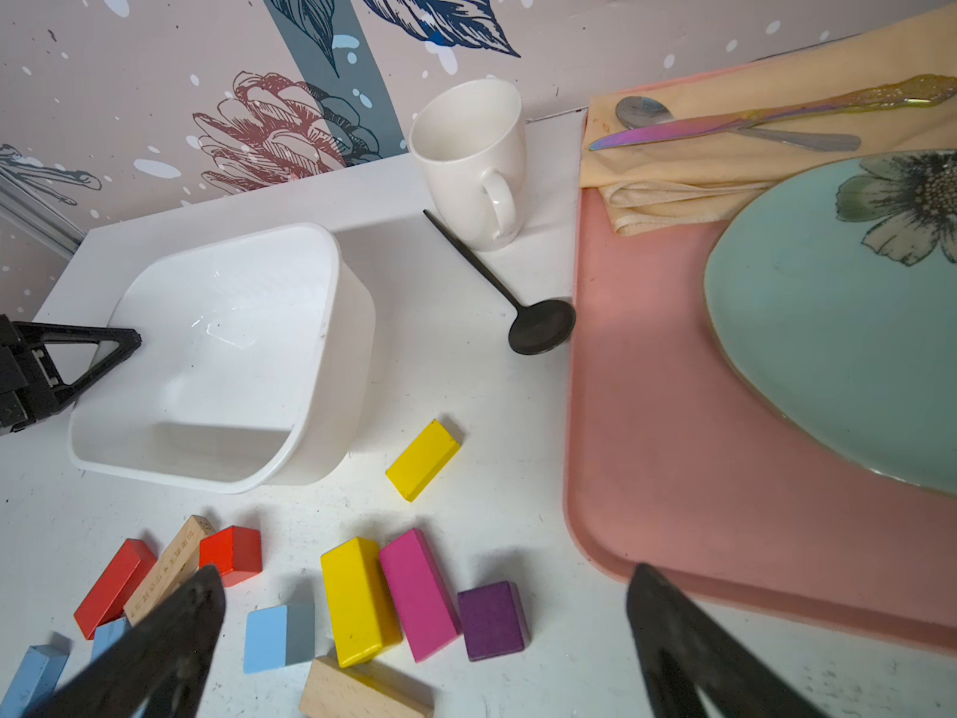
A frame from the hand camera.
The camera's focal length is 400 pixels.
remaining gripper advance to the blue building block located at (279, 629) in inches? Around 3.3 inches.
Is the black spoon to your left, gripper-wise? No.
Is the pointing axis of your fingers within 2 inches of the white cup? No.
sideways and vertical correction to aim the gripper at the blue building block located at (279, 629) in inches? 3.5 inches left, then 6.2 inches down.
Please estimate how far the white cup lies ahead of the gripper tips along its pointing axis. Answer in inches. Around 11.8 inches.
How far past the fingertips, in the pointing direction, is the black spoon in inches? Around 7.8 inches.
